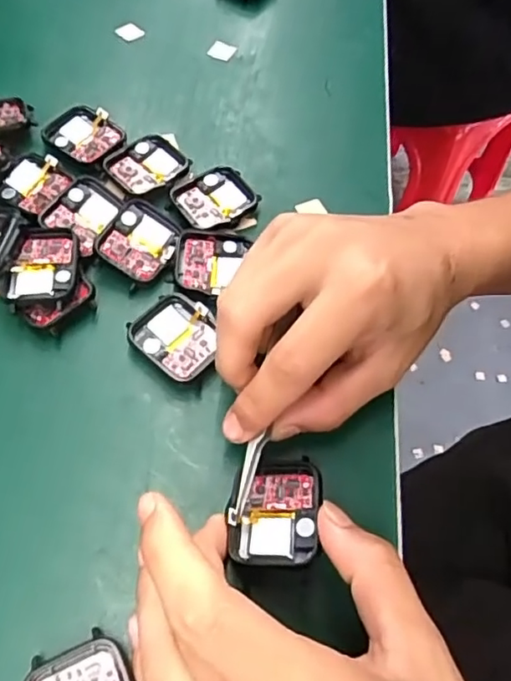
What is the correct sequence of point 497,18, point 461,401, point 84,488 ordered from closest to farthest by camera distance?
1. point 84,488
2. point 497,18
3. point 461,401

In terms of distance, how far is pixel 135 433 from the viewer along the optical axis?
263mm

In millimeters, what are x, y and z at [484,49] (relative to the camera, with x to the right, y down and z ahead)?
(292, -372, 737)

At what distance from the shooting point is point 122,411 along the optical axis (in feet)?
0.879

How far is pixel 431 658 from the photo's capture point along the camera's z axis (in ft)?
0.640

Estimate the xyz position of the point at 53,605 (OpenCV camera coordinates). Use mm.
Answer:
(-81, 106, 232)

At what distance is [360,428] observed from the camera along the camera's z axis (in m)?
0.276

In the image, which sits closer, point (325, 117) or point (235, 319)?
point (235, 319)

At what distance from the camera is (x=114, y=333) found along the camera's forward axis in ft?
0.932

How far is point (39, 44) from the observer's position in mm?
383

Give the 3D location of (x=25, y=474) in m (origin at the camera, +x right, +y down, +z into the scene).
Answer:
(-0.101, 0.059, 0.252)

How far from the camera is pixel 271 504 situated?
24.1 centimetres

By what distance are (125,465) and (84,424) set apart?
1.09 inches

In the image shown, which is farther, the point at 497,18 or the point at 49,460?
the point at 497,18

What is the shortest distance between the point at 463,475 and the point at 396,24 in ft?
1.875

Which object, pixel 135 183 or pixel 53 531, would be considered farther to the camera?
pixel 135 183

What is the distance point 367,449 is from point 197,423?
80 mm

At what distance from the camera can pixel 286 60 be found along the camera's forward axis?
15.65 inches

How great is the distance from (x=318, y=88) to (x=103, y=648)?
34.6 cm

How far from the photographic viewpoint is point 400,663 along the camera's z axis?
190 millimetres

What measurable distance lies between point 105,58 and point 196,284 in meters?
0.206

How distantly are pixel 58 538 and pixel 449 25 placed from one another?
2.441 ft

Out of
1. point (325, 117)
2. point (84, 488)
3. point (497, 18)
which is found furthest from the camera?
point (497, 18)
